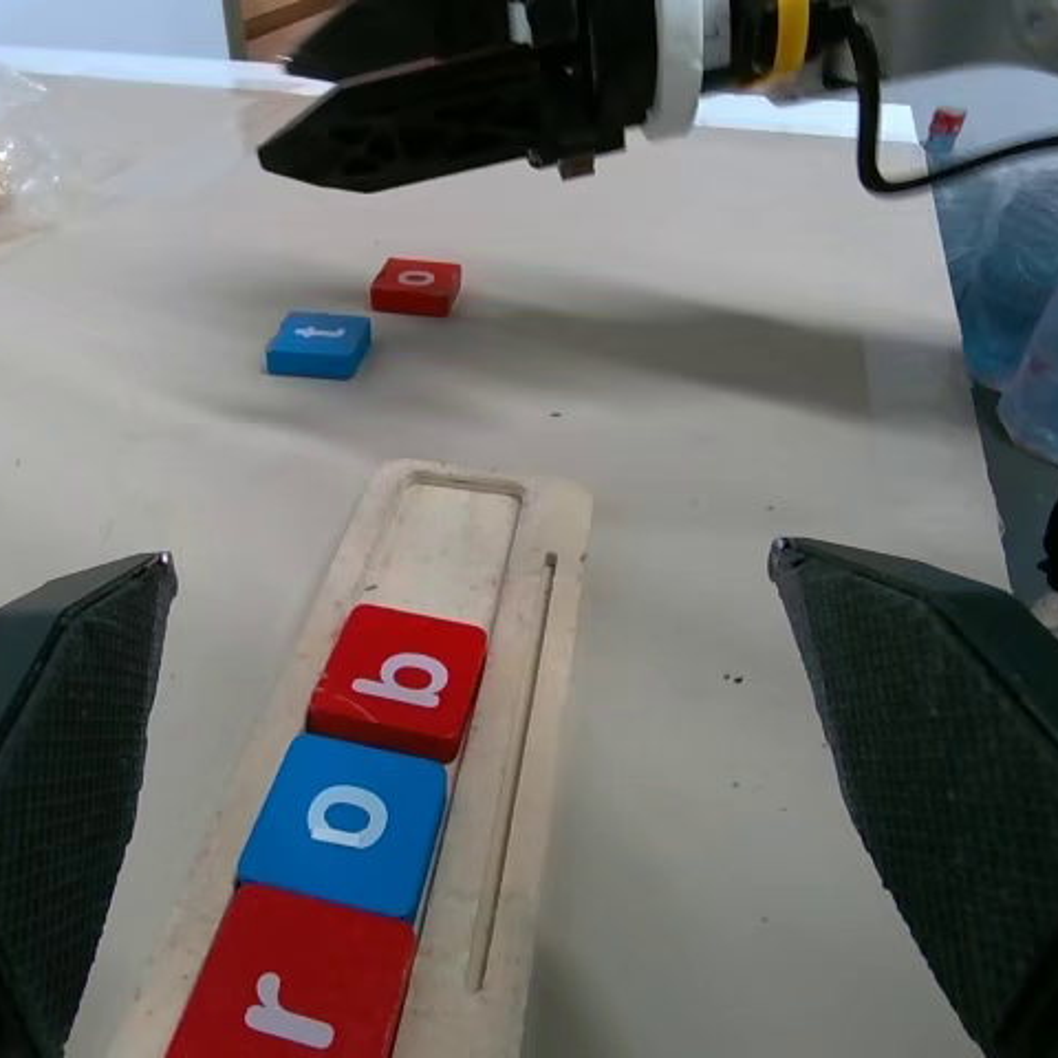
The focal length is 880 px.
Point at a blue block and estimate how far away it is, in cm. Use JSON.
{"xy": [347, 827], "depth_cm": 13.5}
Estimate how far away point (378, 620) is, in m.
0.170
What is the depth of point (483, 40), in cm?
23.4
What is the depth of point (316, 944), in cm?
12.1
